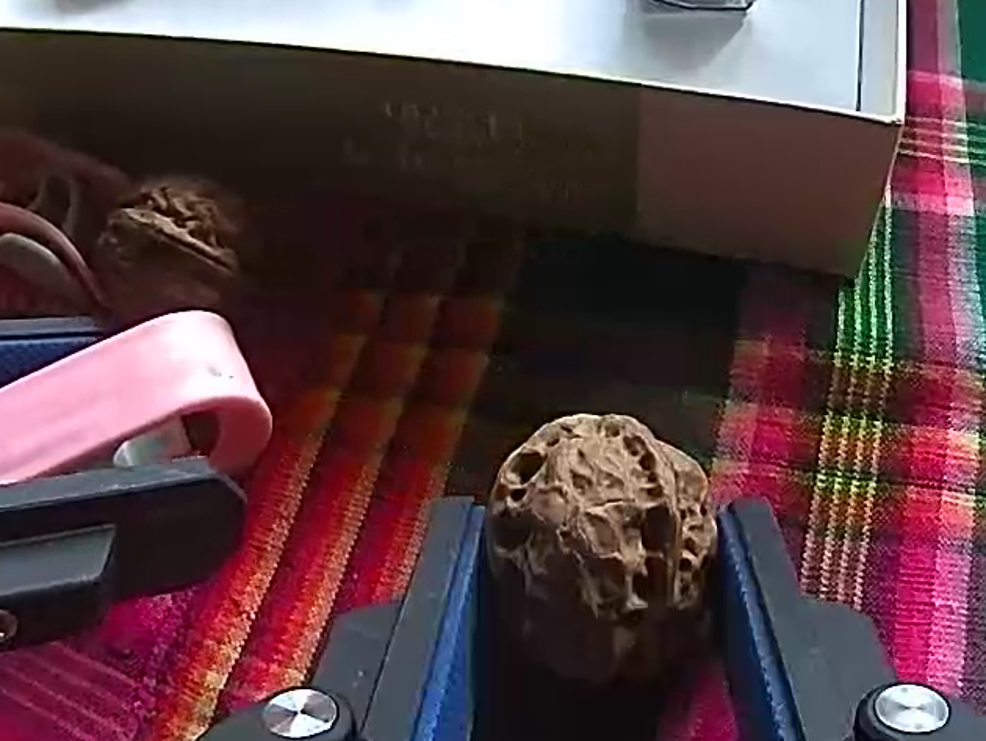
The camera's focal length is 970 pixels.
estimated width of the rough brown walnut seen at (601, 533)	0.026 meters
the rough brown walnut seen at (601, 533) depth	0.104 meters
